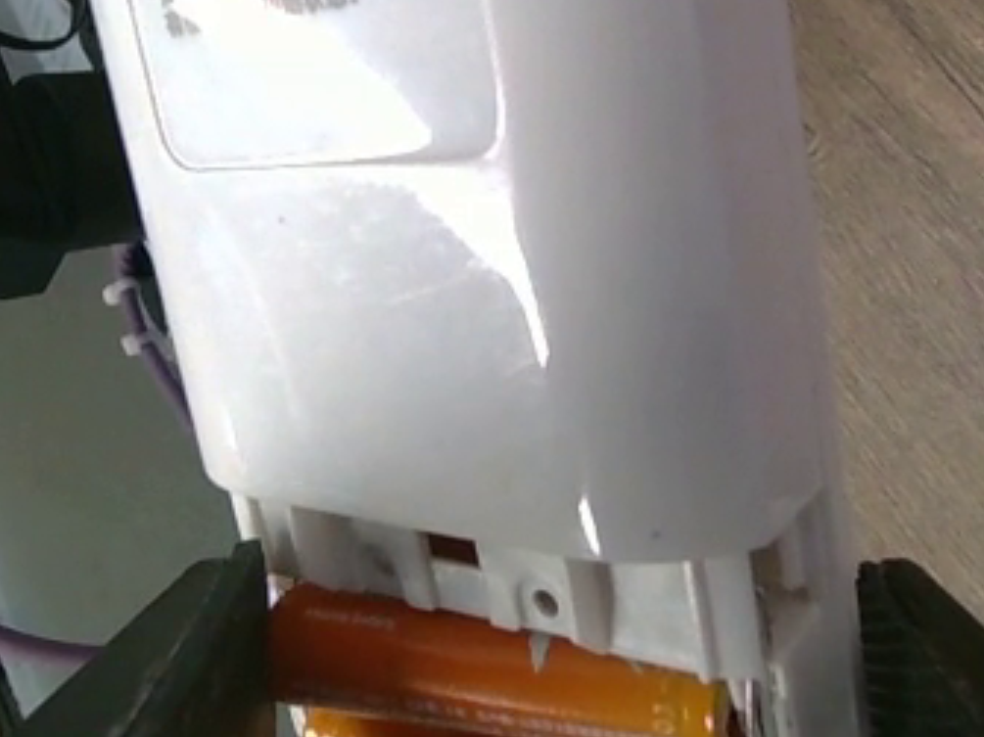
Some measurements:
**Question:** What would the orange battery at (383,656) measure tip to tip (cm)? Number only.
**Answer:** 3

